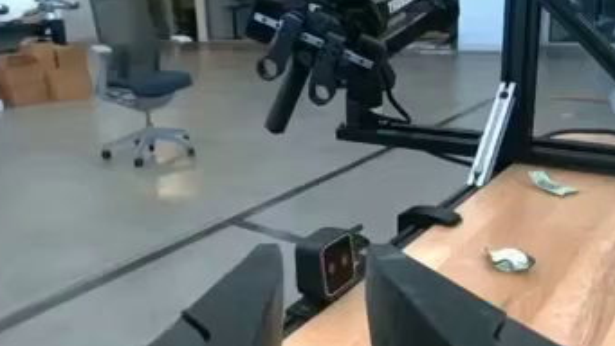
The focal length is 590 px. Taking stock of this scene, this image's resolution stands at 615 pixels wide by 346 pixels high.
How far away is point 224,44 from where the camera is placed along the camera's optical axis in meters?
5.964

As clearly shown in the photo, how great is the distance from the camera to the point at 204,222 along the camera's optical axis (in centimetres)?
287.3

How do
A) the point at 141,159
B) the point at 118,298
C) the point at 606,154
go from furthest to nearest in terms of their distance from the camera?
the point at 141,159, the point at 118,298, the point at 606,154

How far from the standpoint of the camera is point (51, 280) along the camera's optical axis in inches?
92.71

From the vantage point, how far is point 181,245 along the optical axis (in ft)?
8.705

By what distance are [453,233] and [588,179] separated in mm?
241

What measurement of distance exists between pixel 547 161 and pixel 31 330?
188.7 cm

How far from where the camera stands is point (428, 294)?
0.084 metres

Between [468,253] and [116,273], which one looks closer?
[468,253]

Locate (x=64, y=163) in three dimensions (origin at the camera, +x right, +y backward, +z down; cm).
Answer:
(-169.6, -394.3, -6.9)

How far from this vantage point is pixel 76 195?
332.0cm

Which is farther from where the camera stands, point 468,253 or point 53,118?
point 53,118

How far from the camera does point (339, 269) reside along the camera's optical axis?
18.84 inches

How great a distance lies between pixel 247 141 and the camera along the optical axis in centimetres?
423.7

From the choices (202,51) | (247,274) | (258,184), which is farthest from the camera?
(202,51)

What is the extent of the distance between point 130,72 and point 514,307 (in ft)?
10.555

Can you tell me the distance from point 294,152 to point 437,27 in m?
2.963

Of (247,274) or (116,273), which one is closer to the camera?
(247,274)

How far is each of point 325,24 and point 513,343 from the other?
25.95 inches

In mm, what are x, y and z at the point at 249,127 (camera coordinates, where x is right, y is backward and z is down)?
(-460, -4560, -360)

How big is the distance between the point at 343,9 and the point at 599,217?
1.247ft

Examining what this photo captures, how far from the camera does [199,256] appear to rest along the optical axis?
2.549 m

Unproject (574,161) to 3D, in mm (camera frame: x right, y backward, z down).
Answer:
(332, -755, -15)
